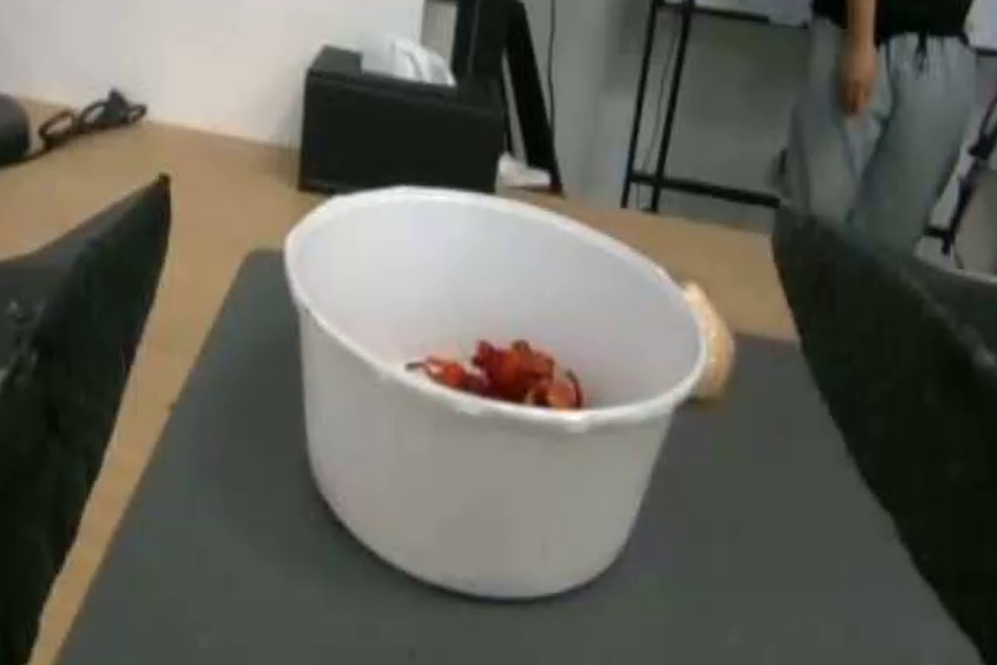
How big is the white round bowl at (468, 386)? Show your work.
Real span ≈ 18.1 cm
Opposite edges: (299, 310), (653, 470)
Span in pixels = √((653 - 299)² + (470 - 310)²) = 388 px
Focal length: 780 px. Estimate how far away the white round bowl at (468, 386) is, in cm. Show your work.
Distance = focal length · real span / span in pixels = 780 · 18.1 / 388 = 36.4 cm
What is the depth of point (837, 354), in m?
0.12
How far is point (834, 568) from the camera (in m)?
0.43
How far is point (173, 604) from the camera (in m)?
0.35
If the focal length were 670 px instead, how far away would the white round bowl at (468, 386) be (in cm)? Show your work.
Distance = focal length · real span / span in pixels = 670 · 18.1 / 388 = 31.3 cm
